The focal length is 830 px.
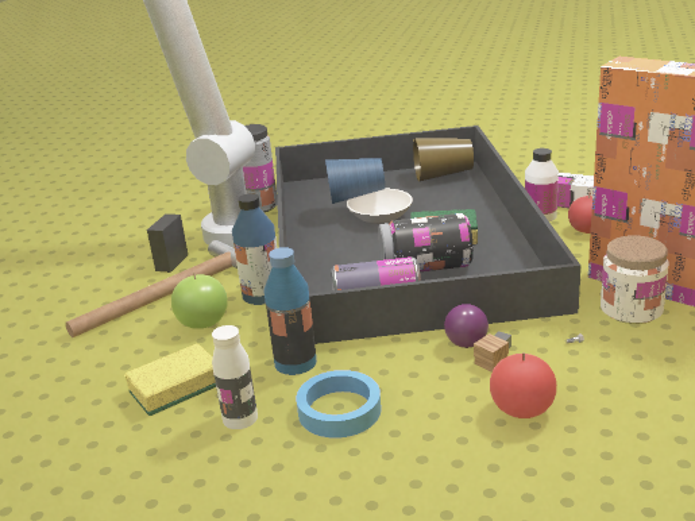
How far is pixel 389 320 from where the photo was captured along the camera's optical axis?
1.123 m

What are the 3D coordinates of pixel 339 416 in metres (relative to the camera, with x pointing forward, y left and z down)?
(0.948, 0.009, 0.177)

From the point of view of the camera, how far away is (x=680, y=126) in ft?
3.439

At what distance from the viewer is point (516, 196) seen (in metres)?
1.381

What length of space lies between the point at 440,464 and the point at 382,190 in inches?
27.42

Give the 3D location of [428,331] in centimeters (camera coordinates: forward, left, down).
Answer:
(113.5, -11.0, 9.6)

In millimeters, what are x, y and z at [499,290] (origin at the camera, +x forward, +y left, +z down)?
(1117, -204, 41)

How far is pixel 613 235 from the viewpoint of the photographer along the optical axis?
1173 mm

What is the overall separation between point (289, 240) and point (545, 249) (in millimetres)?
429

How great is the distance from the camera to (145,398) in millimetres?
1003

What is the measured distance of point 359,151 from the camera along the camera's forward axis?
5.373 ft

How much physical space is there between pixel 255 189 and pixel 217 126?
0.633 ft

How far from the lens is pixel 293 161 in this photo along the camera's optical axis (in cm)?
163.4

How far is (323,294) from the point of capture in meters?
1.096

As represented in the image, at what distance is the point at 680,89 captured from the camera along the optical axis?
1030 mm

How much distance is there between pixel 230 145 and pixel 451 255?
0.401 m
